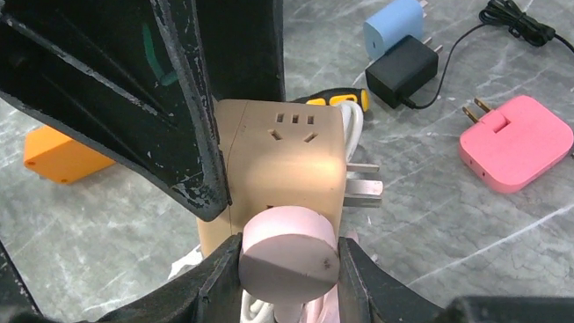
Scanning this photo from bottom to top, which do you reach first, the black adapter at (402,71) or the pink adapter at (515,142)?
the pink adapter
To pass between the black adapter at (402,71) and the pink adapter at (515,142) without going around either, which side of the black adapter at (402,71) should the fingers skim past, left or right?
right
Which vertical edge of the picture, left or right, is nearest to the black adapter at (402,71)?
right
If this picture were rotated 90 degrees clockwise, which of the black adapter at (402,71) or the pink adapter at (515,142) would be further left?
the pink adapter
